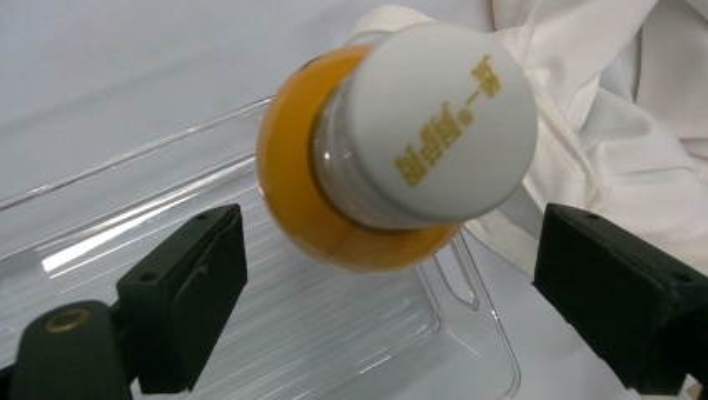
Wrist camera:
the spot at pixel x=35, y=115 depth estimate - 191 millimeters.
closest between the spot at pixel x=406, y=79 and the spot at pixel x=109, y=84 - The spot at pixel x=406, y=79.
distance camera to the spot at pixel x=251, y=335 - 214 millimeters.
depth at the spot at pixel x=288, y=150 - 82 millimeters.
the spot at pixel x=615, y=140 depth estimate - 215 millimeters.
